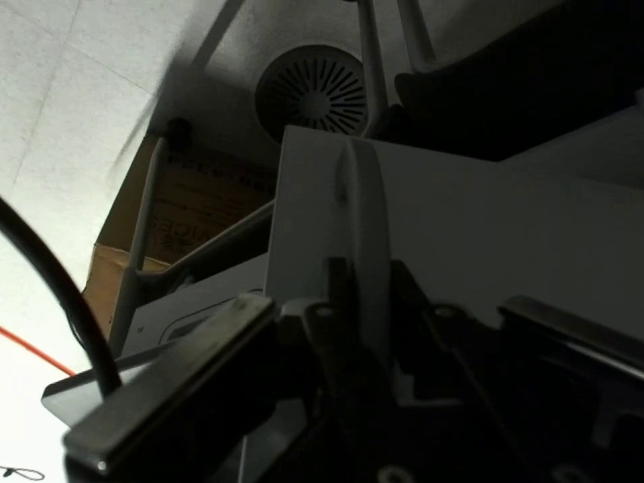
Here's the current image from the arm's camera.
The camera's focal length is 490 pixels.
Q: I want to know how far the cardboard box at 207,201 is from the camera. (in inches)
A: roughly 38 in
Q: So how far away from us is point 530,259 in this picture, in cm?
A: roughly 19 cm
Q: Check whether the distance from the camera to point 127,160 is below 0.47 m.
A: no
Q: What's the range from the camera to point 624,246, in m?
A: roughly 0.20 m
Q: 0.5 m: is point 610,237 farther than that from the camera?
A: no
